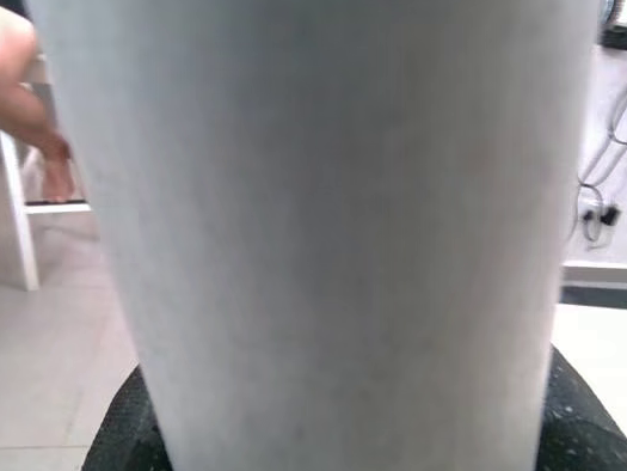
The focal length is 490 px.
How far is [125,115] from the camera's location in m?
0.05

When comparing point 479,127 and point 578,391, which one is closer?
point 479,127

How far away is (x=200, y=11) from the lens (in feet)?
0.13

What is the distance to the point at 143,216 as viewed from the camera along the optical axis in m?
0.05

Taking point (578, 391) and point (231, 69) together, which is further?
point (578, 391)

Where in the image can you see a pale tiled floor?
(4,341)

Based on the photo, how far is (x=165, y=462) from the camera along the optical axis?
0.197 feet

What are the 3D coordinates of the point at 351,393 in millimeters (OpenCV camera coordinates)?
(4, 17, 54)

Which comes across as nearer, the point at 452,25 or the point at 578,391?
the point at 452,25

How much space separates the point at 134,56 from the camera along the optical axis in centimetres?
4.4

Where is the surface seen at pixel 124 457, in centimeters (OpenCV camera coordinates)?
(-2.3, 2.7, 5.9)

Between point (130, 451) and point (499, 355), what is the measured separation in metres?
0.05

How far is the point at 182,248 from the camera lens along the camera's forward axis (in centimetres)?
5.0

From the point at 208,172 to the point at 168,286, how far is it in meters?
0.01

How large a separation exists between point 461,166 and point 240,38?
0.02m

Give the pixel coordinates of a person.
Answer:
(16,91)

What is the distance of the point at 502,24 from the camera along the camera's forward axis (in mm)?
41

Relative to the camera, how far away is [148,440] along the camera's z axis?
0.06m

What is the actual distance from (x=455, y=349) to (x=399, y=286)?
10 millimetres
